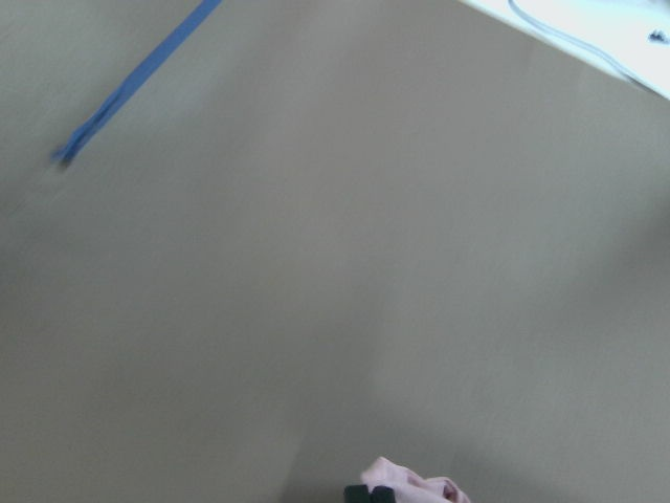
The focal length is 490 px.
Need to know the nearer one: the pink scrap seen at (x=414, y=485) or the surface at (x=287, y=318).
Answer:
the pink scrap seen at (x=414, y=485)
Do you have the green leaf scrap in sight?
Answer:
no
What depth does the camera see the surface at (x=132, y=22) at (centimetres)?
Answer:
roughly 29.2 cm
